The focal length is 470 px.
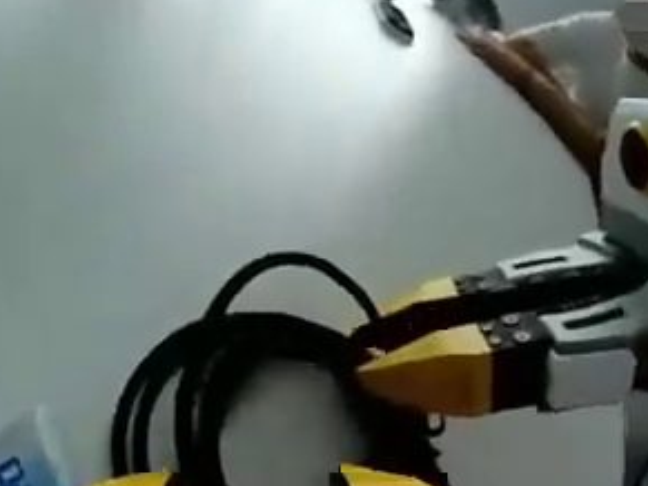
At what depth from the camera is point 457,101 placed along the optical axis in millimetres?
518

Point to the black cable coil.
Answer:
[254, 449]

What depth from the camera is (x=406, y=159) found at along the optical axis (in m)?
0.343

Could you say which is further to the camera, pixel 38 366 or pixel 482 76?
pixel 482 76

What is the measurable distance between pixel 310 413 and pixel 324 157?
0.533ft

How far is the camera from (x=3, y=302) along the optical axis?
131mm

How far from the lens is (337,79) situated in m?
0.373

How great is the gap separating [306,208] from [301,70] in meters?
0.155

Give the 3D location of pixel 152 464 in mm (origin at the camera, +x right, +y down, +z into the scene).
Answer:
(-50, 67, 125)

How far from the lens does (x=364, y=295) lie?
0.718 feet

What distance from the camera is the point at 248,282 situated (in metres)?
0.193

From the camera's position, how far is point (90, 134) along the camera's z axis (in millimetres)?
198

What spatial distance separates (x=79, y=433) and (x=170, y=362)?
0.039 m

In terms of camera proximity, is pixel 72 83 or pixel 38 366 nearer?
pixel 38 366

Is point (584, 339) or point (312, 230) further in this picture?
point (312, 230)

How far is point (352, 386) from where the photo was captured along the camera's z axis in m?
0.187

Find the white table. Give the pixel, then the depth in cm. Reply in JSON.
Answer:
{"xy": [43, 103], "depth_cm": 19.4}

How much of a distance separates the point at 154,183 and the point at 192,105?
2.83 inches

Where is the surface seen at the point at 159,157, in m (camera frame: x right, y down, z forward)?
(-0.077, -0.042, 0.212)
